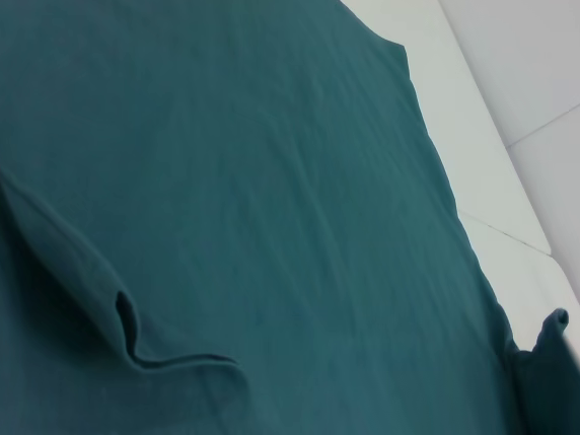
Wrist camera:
### Tell me how far into the scene the surface at 308,182 sits, measured from the camera. (in inches) Number only.
18.0

### Does the surface at 413,305 lie beyond 40 inches of the camera? Return a boolean.
false

### Tell me how far into the scene the surface at 435,44 sits, measured from the camera. (in inches) Number only.
37.7

### What's the depth to the surface at 135,244 in inches? Number only.
11.8

### The surface at 67,375 from the surface at 135,244, distance in inches? Number only.
3.1

### Which is at a greater distance from the camera, the surface at 547,383 or the surface at 67,375?
surface at 547,383

